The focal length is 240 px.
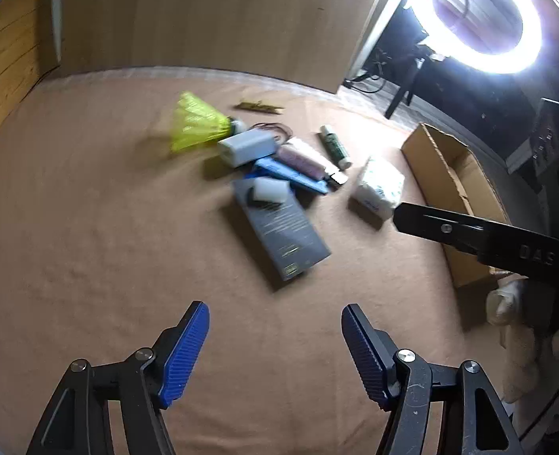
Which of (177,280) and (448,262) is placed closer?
(177,280)

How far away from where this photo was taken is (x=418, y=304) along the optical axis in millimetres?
229

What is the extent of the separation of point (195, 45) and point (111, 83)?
0.151m

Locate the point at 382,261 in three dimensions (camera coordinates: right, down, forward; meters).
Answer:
(0.111, 0.035, 0.242)

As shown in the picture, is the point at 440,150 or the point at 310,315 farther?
the point at 440,150

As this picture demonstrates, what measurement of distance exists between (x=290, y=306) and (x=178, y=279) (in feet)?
0.305

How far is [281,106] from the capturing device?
0.304 metres

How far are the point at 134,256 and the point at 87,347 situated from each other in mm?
88

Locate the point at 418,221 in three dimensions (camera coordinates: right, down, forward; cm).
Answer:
(8.4, -0.5, 12.9)

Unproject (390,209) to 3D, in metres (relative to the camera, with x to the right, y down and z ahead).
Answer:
(0.124, -0.021, 0.252)

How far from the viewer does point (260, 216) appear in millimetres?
208

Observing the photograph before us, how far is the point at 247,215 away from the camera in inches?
8.15

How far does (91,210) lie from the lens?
0.583 ft

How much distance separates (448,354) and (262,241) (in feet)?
0.838

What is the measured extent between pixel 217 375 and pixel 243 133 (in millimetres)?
224

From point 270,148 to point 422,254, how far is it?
222 millimetres

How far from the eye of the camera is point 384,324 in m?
0.207

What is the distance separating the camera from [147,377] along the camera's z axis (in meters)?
0.060

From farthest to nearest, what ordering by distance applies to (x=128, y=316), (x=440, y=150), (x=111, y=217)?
(x=440, y=150)
(x=111, y=217)
(x=128, y=316)

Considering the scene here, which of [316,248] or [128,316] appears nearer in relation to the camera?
[128,316]

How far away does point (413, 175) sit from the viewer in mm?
344

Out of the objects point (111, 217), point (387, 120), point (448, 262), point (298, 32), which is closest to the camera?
point (111, 217)

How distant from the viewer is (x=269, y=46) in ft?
1.063
